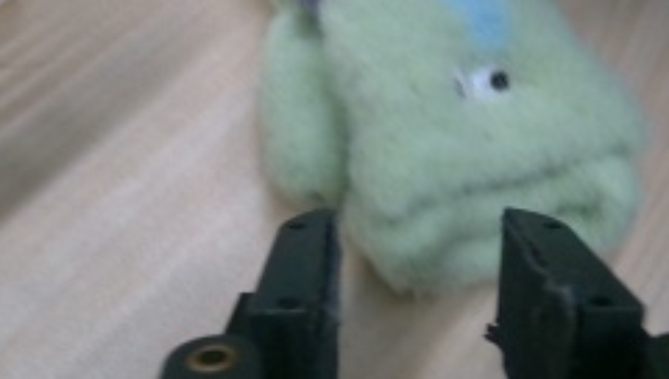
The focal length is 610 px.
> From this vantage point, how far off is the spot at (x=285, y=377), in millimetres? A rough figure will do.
~72 mm
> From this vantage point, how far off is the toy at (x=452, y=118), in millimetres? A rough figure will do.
~117 mm
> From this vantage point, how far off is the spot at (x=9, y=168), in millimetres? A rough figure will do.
~130 mm
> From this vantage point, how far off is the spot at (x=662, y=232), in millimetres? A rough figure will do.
~142 mm
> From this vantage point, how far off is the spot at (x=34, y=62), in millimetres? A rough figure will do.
~143 mm
